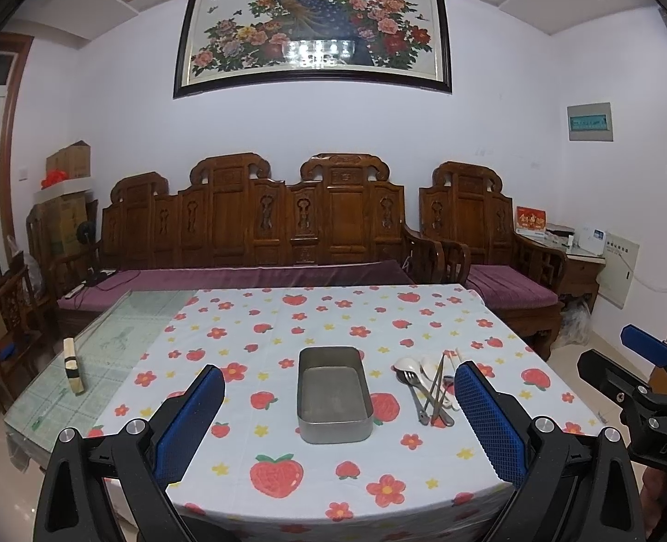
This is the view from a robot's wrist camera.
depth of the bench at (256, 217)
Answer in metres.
Roughly 1.61 m from the viewpoint.
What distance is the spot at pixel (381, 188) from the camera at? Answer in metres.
Around 1.63 m.
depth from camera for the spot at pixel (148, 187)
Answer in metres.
About 1.55 m from the camera.
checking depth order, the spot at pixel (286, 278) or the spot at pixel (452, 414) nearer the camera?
The spot at pixel (452, 414), it seems.
